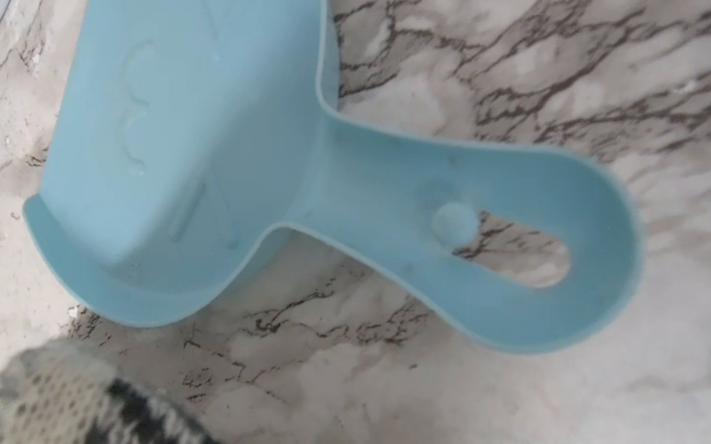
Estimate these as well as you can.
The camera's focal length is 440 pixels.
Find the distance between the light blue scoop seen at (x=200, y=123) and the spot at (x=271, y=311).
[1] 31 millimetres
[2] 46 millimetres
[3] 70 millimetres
[3] 70 millimetres

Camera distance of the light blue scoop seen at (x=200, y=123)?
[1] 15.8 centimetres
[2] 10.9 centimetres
[1] 15.8 centimetres

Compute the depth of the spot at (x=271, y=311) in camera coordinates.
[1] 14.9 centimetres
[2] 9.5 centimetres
[1] 14.9 centimetres

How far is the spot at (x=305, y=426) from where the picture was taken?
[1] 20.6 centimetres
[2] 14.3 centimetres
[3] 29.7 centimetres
[2] 14.3 centimetres

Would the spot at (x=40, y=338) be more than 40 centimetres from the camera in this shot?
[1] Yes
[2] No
[2] No

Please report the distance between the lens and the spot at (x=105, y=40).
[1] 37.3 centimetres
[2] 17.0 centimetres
[2] 17.0 centimetres

